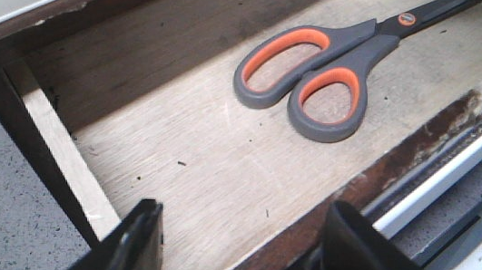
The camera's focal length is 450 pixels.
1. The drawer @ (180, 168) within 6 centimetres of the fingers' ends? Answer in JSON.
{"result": false}
